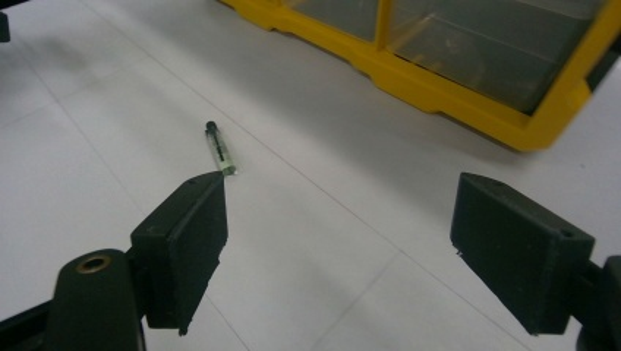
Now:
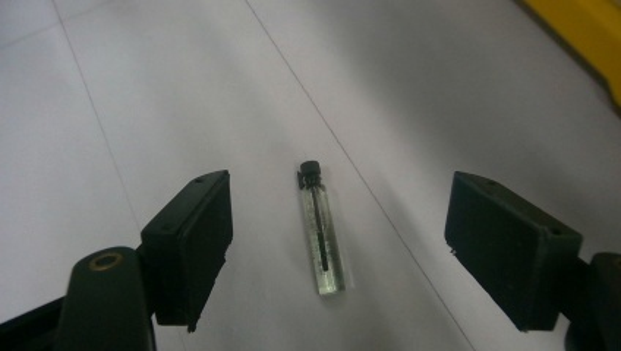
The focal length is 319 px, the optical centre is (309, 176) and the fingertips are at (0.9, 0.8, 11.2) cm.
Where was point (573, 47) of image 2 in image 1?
[339, 59]
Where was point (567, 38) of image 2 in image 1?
[335, 56]
